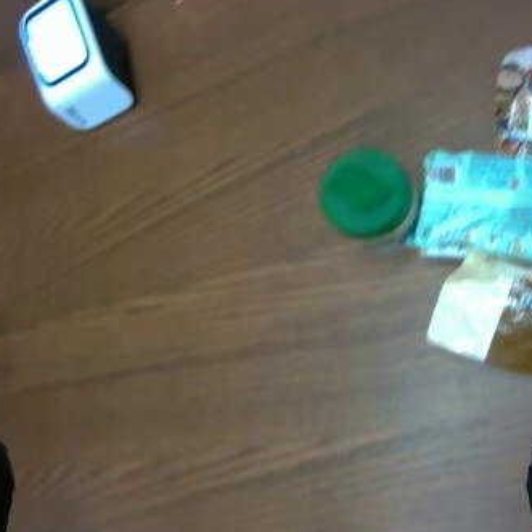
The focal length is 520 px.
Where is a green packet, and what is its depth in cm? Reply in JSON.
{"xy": [495, 195], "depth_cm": 36.0}
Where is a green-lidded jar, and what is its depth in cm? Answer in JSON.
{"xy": [367, 196], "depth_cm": 37.6}
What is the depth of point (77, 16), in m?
0.553
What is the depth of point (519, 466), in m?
0.378
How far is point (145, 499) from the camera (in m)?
0.512
